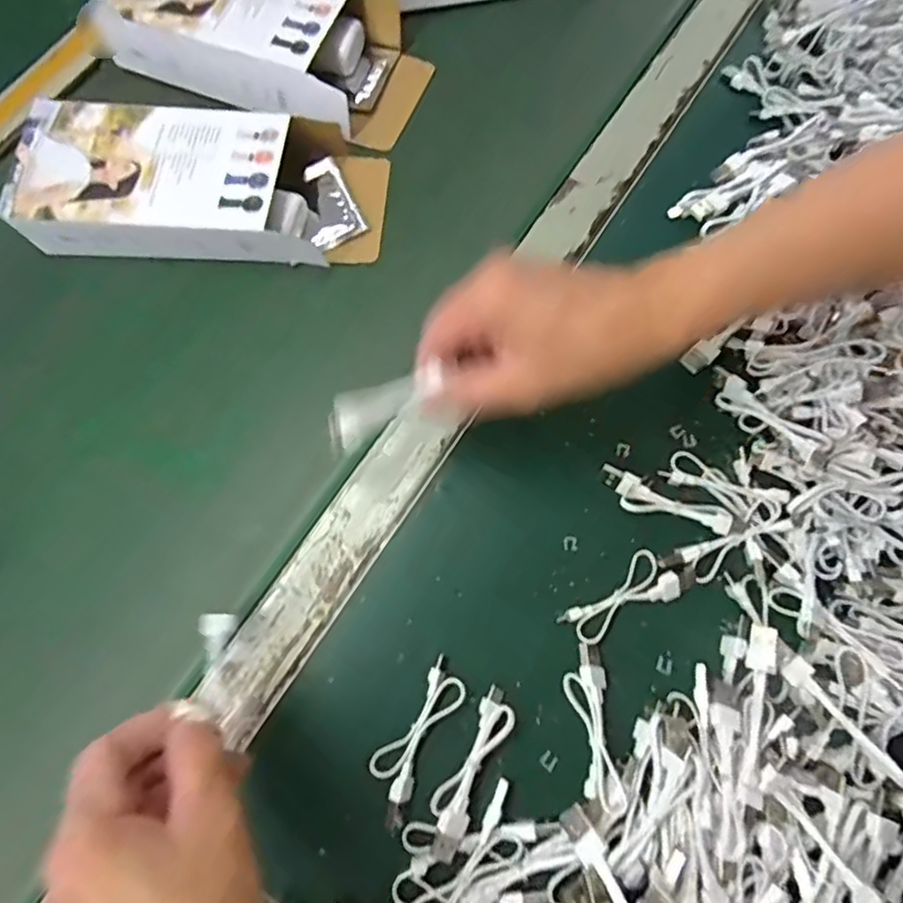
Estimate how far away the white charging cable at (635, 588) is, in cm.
34.1
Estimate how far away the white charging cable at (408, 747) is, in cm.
32.2
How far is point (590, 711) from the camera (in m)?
0.312
